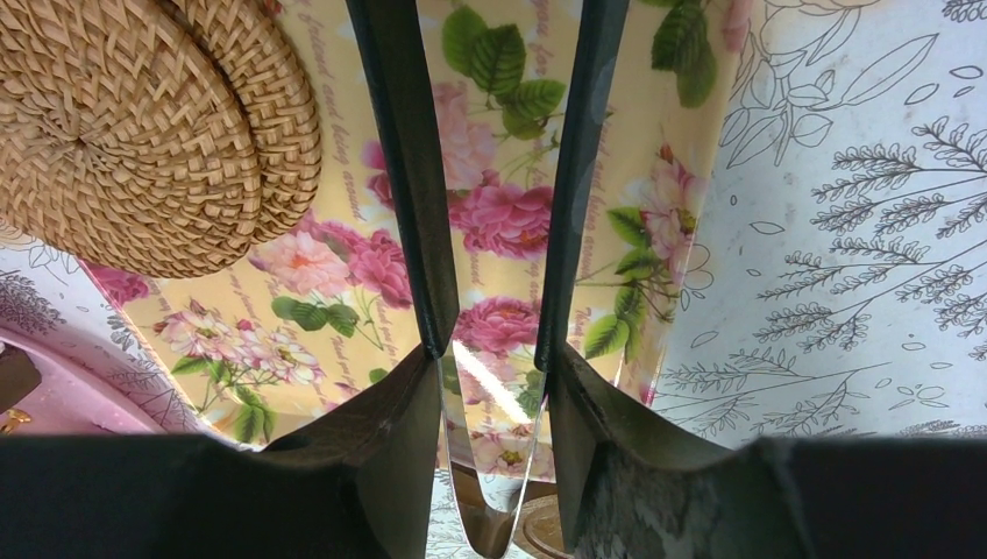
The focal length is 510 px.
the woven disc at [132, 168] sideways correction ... Left 0.109 meters.
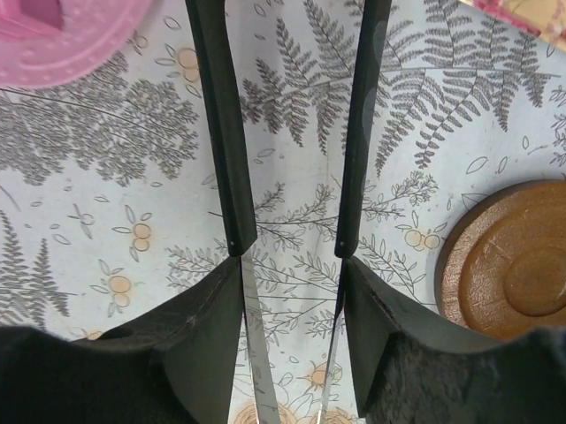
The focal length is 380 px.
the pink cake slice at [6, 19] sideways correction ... Left 0.122 meters.
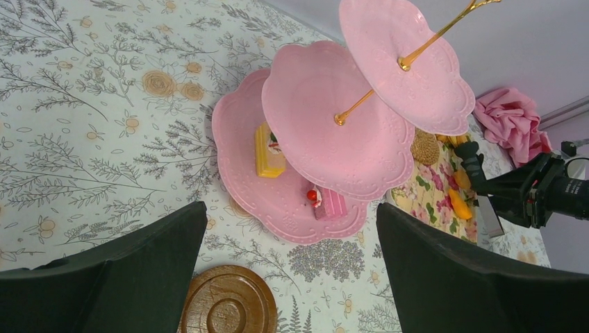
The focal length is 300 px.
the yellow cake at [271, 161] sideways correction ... Left 0.029 meters.
